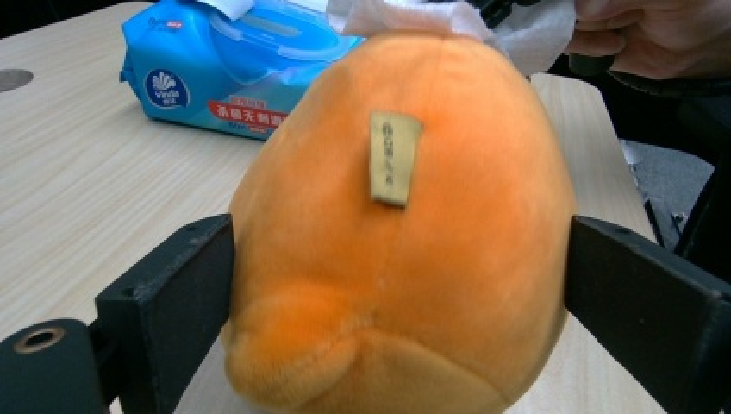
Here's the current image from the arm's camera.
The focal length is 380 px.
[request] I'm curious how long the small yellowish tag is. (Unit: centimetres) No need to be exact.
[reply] Approximately 2 cm.
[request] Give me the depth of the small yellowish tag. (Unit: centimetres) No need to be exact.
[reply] Looks like 8 cm.
